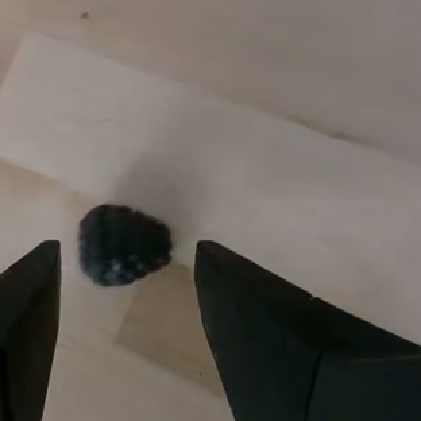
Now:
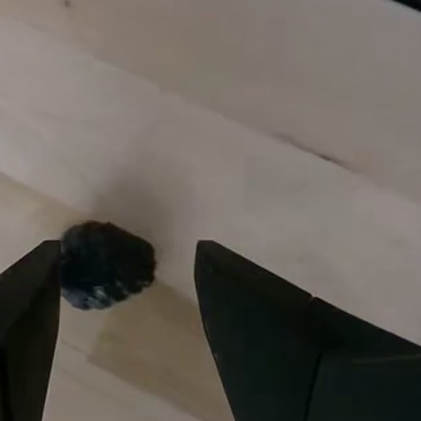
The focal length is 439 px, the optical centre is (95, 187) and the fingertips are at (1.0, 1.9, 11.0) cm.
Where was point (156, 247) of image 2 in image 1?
[172, 229]
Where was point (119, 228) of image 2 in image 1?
[136, 208]
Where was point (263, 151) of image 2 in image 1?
[280, 135]
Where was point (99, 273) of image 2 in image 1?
[116, 251]
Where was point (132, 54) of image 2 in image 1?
[148, 55]
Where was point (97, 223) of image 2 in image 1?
[115, 207]
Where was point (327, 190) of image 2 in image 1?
[347, 169]
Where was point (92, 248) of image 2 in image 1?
[109, 230]
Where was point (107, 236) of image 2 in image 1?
[123, 219]
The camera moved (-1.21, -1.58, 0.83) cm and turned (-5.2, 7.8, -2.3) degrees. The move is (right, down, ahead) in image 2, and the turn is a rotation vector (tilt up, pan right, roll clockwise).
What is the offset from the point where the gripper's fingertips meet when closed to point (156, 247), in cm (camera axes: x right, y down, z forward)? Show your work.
Same point in image 1: (172, 229)
Lens distortion: small
With the camera's turn undone = (172, 229) rotated by (5.2, -7.8, 2.3) degrees = (110, 190)
Parallax in y = 190 - 247 = -57 px
Pixels from centre = 190 - 187 = 3 px
Depth = (focal length * move down - pixels from centre * move ahead) / parallax = (439 * (-1.58) - 3 * 0.83) / (-57) = (-693.62 - 2.49) / (-57) = -696.11 / (-57) = 12.2 cm
Right of the camera = (x - centre x) * depth / focal length = (156 - 95) * 12.2 / 439 = 1.7 cm
Down from the camera = (y - centre y) * depth / focal length = (247 - 187) * 12.2 / 439 = 1.7 cm
Offset = (right, down, depth) - fingertips = (1.7, 1.7, 12.2) - (1.0, 1.9, 11.0) = (0.7, -0.2, 1.2) cm
Between the fingers? maybe
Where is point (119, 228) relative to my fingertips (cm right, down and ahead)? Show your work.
Same point in image 1: (136, 208)
Lens distortion: small
With the camera's turn undone = (136, 208) rotated by (5.2, -7.8, 2.3) degrees = (76, 168)
Parallax in y = 168 - 228 = -60 px
Pixels from centre = 168 - 187 = -19 px
Depth = (focal length * move down - pixels from centre * move ahead) / parallax = (439 * (-1.58) - (-19) * 0.83) / (-60) = (-693.62 - (-15.77)) / (-60) = -677.85 / (-60) = 11.3 cm
Right of the camera = (x - centre x) * depth / focal length = (119 - 95) * 11.3 / 439 = 0.6 cm
Down from the camera = (y - centre y) * depth / focal length = (228 - 187) * 11.3 / 439 = 1.1 cm
Offset = (right, down, depth) - fingertips = (0.6, 1.1, 11.3) - (1.0, 1.9, 11.0) = (-0.4, -0.8, 0.3) cm
Between the fingers? maybe
